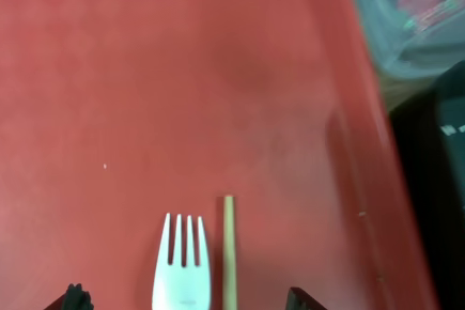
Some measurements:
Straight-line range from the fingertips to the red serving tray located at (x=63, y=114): 0.110 m.
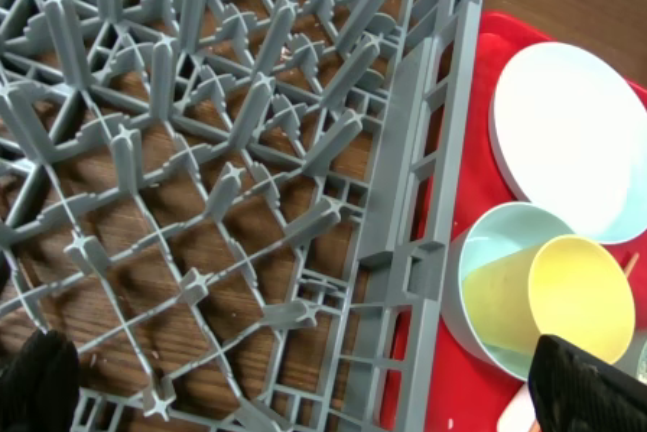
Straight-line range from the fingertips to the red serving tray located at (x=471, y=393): 0.279 m.
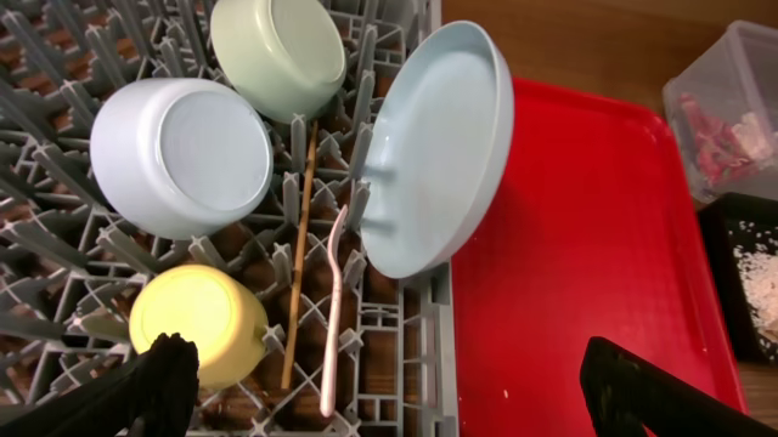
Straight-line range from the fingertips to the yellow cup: 0.154 m.
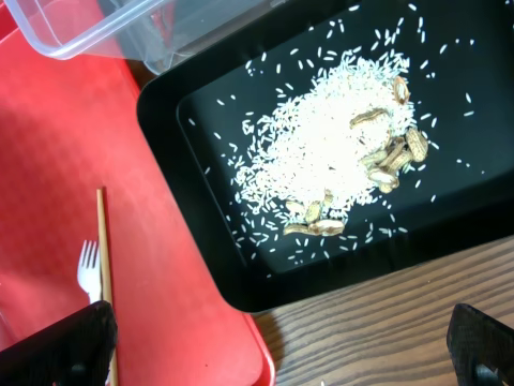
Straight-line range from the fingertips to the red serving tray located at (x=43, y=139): 0.324 m.
